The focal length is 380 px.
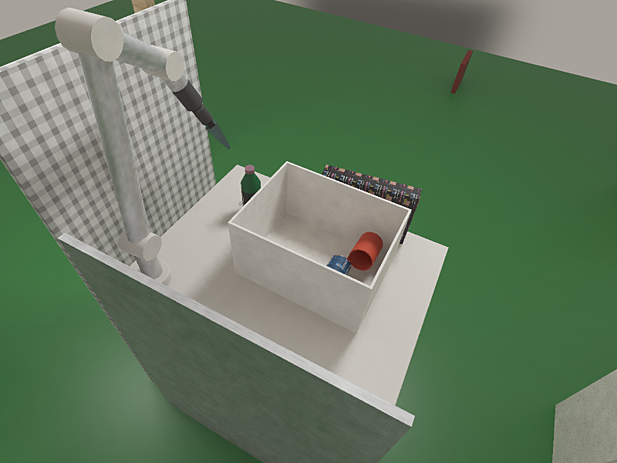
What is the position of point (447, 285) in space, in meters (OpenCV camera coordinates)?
(0.846, 0.330, 2.293)

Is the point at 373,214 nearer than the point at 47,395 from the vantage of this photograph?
Yes

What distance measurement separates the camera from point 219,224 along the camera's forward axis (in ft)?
4.13

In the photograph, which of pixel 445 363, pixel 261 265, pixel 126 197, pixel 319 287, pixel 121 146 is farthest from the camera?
pixel 445 363

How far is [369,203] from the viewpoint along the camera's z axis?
1.09 m

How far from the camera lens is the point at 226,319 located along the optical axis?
2.516 ft

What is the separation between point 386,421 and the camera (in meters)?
0.69

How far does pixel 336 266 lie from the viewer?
3.564 feet

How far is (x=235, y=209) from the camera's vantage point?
131.0 centimetres

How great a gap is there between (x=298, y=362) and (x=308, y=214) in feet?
2.04

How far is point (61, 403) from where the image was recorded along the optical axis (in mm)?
1727

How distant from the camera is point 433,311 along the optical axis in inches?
85.35

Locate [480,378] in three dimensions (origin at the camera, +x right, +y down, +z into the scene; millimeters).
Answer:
(879, 749, 1922)

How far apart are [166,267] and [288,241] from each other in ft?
1.24

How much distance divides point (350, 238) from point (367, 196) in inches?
7.94

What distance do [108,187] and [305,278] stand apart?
651mm

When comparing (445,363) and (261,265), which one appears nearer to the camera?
(261,265)

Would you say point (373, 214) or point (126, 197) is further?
point (373, 214)

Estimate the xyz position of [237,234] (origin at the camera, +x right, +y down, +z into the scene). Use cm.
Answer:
(-18.4, 0.7, 98.4)

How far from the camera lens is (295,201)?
124.9cm

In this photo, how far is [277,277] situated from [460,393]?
136.2 centimetres

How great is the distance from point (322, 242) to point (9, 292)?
1.93 meters

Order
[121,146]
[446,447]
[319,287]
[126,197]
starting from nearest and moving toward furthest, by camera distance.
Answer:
[121,146], [126,197], [319,287], [446,447]
